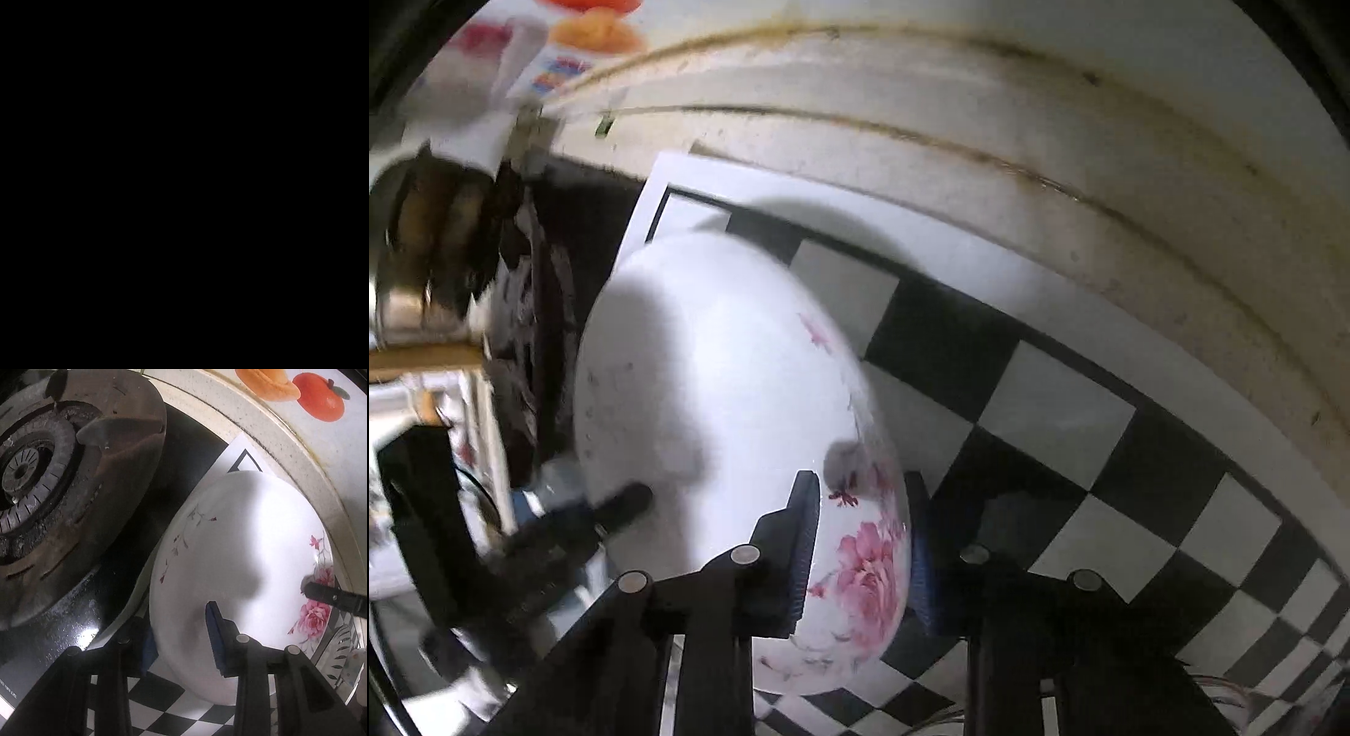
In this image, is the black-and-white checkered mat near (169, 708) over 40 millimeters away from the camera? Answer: yes
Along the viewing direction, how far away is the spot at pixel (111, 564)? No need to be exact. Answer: roughly 102 millimeters
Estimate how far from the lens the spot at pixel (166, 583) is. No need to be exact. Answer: roughly 94 millimeters
